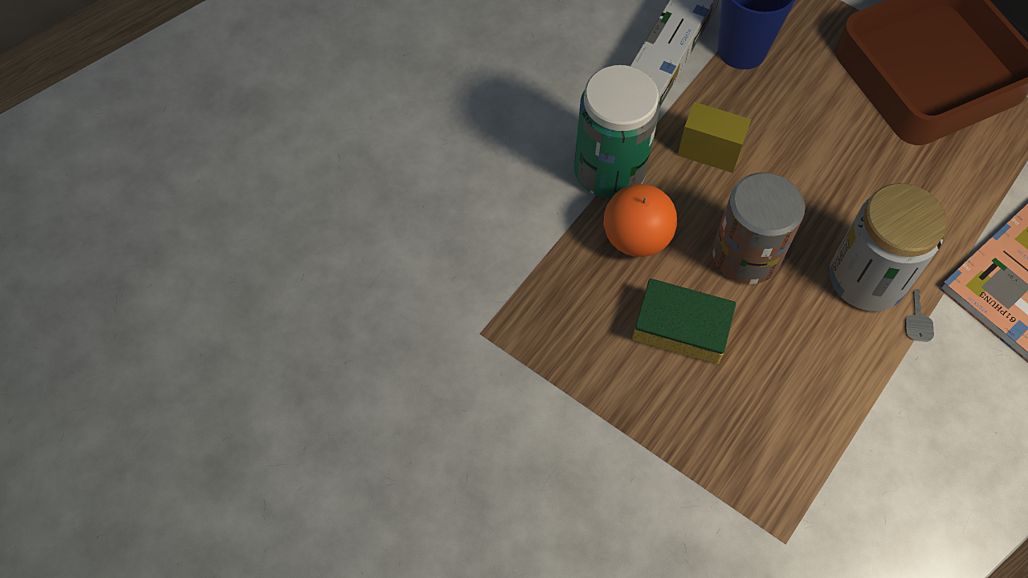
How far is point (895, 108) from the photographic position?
1.203 m

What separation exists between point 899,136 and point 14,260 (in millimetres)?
991

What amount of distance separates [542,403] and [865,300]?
0.350m

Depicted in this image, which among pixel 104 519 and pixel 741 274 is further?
pixel 741 274

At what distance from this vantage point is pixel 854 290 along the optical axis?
3.574 ft

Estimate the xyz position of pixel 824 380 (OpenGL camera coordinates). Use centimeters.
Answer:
(31.5, -9.3, -107.9)

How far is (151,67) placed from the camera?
1259 millimetres

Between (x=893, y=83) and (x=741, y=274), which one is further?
(x=893, y=83)

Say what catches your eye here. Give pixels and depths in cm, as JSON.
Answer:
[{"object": "block", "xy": [713, 136], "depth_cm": 115.3}, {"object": "can", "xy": [757, 227], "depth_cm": 103.4}]

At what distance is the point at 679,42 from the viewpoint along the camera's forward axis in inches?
48.52

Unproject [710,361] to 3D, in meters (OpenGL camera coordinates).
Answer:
(0.200, -0.074, -1.085)

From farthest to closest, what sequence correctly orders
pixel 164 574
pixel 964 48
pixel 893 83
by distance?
pixel 964 48 → pixel 893 83 → pixel 164 574

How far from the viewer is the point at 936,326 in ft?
3.638

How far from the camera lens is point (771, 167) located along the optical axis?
1.199 metres

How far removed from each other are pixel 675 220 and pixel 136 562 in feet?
2.048

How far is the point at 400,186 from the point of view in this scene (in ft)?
3.885

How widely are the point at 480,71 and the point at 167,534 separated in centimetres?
62.4

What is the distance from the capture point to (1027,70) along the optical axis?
123.2 cm
